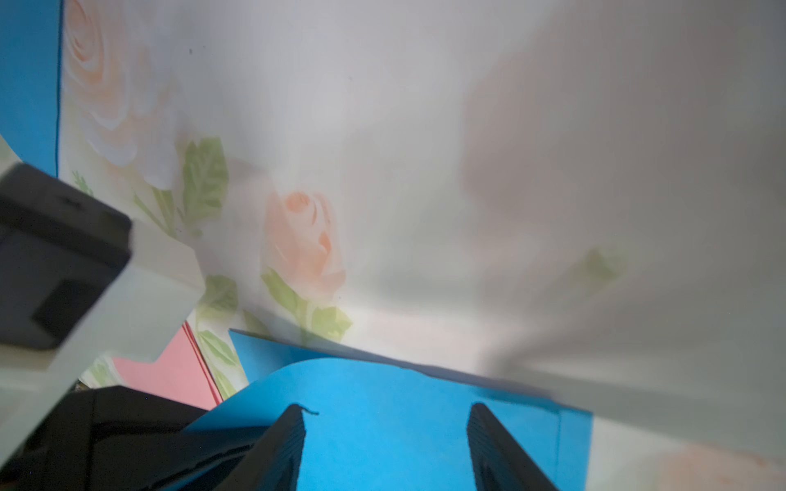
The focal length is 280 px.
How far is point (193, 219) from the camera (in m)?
0.15
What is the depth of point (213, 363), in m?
0.21
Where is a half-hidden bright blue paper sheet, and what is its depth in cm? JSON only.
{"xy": [386, 435], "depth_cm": 14.2}
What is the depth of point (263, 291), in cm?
14.5
